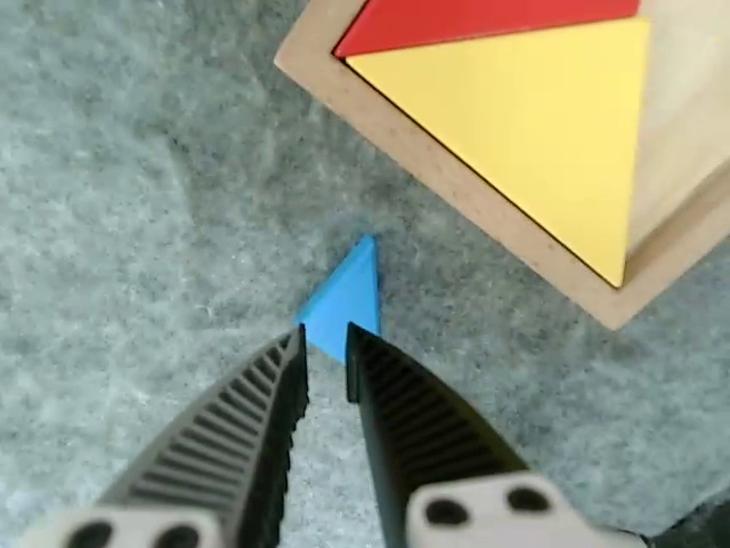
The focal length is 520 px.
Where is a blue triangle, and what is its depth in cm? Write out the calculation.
Pixel: (348, 301)
Edges: (329, 278), (379, 323)
Apparent size = √((379 - 329)² + (323 - 278)²) = 67 px
True size ≈ 2.0 cm
Depth = focal length × true size / apparent size = 520 × 2.0 / 67 = 15.5 cm
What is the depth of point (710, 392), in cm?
17.0
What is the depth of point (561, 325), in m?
0.158
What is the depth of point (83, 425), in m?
0.178
